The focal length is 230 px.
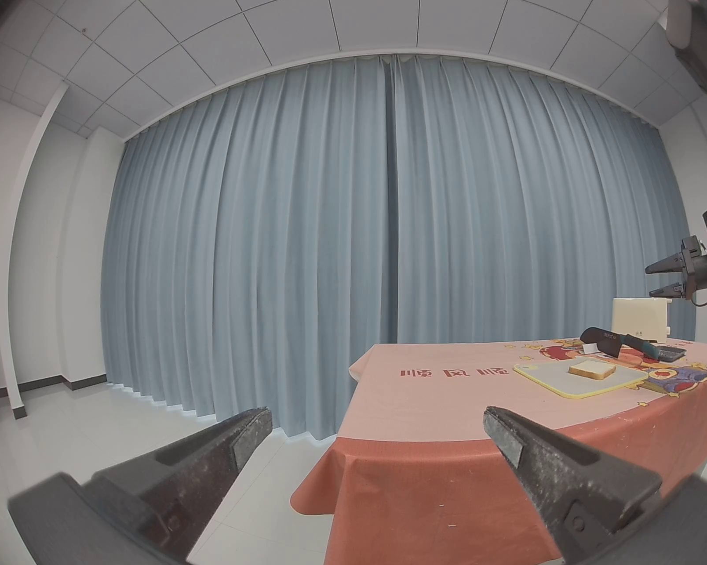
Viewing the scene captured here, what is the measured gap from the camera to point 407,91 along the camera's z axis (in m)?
1.318

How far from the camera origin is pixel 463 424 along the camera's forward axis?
0.744 feet

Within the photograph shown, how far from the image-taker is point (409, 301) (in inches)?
47.28

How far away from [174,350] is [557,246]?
2.759 metres

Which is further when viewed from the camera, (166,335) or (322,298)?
(166,335)

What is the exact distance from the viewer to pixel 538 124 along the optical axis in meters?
1.137

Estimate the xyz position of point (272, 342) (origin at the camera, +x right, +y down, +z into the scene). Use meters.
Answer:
(-0.507, 0.368, 1.352)

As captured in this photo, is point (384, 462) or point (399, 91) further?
point (399, 91)

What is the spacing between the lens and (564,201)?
3.559ft

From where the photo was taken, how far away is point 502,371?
15.70 inches

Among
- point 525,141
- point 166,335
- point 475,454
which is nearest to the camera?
point 475,454

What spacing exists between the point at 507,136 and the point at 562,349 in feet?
4.707

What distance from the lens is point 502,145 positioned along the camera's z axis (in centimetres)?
118.4

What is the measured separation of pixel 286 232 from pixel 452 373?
3.980 ft

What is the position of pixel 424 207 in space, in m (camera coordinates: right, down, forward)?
(0.405, -0.439, 1.239)

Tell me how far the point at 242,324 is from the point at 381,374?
4.005 ft

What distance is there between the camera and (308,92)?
4.747 feet
